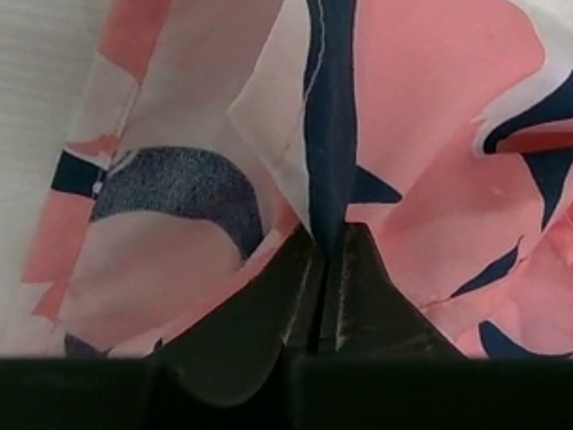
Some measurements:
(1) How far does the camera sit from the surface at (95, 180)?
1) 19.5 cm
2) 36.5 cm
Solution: 1)
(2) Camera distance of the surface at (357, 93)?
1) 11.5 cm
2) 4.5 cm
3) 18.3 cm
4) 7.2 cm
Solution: 3)
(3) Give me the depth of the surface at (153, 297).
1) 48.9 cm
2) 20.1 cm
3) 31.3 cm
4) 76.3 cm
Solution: 2)
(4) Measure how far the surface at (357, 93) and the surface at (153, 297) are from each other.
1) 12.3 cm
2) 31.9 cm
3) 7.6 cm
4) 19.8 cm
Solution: 3)
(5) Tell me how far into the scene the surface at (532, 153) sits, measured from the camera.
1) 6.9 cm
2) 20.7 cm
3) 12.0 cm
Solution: 2)
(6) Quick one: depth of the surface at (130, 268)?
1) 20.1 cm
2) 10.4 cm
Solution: 1)
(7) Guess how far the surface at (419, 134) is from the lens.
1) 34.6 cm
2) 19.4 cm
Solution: 2)
